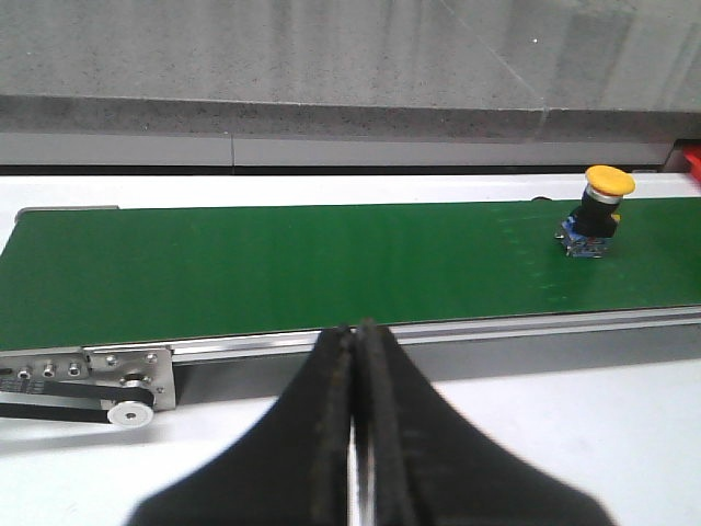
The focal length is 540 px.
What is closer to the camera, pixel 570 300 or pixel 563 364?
pixel 570 300

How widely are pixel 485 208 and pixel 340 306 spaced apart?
0.20 m

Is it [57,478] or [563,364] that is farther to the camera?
[563,364]

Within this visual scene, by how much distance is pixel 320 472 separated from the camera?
0.06 meters

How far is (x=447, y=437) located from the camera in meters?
0.07

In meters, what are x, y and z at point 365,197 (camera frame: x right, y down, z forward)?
(0.016, -0.049, 0.636)

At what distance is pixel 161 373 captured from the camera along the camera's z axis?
0.37 m

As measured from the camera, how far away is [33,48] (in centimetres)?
63.8

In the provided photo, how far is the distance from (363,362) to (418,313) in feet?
0.97

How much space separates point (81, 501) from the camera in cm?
33.8

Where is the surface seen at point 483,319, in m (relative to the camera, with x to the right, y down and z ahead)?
(0.099, 0.060, 0.403)

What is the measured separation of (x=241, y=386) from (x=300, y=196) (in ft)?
0.87

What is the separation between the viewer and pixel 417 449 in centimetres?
7.1

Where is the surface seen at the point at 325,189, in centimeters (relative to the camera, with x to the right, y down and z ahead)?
(-3.1, -6.0, 64.3)

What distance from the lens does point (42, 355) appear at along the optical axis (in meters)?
0.34

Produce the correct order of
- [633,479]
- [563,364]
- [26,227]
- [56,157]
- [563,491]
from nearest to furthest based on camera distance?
1. [563,491]
2. [633,479]
3. [26,227]
4. [563,364]
5. [56,157]

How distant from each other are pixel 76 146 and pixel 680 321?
617 mm

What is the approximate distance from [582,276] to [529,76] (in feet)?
1.27

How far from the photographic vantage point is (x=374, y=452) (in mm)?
80

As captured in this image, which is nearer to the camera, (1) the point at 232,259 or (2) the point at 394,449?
(2) the point at 394,449

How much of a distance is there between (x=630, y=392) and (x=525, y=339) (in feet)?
0.30

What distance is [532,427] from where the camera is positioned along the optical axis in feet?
1.35

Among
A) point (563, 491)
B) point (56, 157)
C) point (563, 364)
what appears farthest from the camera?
point (56, 157)
